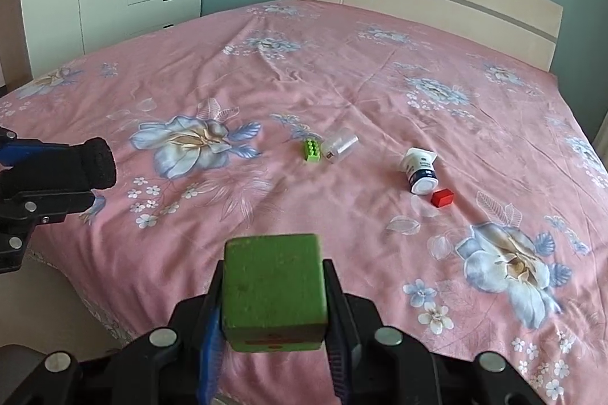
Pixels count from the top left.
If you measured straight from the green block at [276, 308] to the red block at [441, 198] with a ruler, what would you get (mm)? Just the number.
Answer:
538
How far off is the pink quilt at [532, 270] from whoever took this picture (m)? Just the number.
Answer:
0.442
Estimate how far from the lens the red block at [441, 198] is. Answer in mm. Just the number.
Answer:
550
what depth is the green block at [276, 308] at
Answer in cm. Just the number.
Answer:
9.3
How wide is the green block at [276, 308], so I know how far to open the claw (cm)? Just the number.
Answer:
2.9
